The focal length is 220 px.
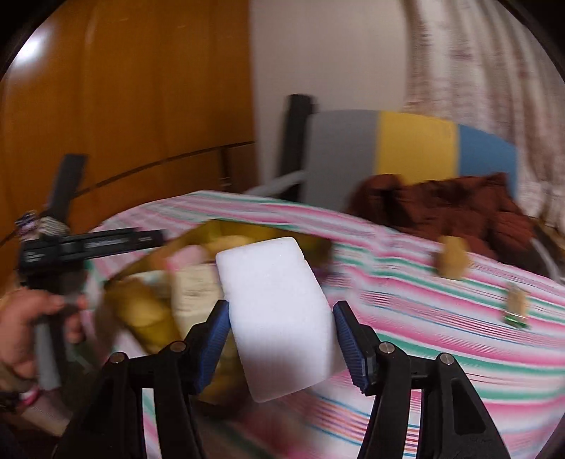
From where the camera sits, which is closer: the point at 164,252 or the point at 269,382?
the point at 269,382

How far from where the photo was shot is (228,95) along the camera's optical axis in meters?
1.08

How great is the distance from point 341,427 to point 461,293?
286mm

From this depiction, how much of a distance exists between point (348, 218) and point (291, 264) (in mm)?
411

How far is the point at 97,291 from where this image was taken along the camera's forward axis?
313 mm

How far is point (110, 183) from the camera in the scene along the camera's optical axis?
681 millimetres

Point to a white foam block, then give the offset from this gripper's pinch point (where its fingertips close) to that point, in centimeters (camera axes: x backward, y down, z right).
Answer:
[275,311], offset (1.6, -0.2, -0.4)

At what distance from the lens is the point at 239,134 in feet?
4.22

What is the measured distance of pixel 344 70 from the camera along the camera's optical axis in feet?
3.02

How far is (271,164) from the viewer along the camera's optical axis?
60.02 inches

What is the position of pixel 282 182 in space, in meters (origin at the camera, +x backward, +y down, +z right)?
(-0.969, -0.299, 0.006)

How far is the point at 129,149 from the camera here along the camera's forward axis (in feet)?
2.35

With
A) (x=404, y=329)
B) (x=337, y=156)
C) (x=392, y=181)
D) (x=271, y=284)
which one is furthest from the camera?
(x=337, y=156)

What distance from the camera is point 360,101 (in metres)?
0.98

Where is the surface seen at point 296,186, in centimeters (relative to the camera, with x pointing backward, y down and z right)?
(-113.3, -32.8, 8.5)

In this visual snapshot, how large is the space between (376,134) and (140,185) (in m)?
1.12

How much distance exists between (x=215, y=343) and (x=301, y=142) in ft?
4.07
